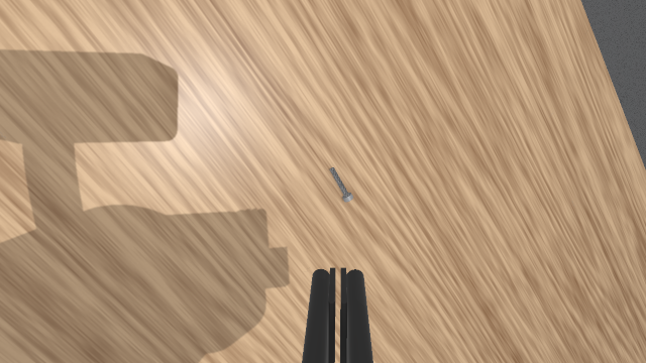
Input: How far is the bolt from my fingertips?
Output: 117 mm
Input: How far is the spot at 268,255 from my fingertips?
Output: 113 mm
Input: How far is the spot at 134,307 from my fingertips?
Output: 135 mm
Input: How far is the spot at 483,62 from my fingertips?
Output: 198 mm
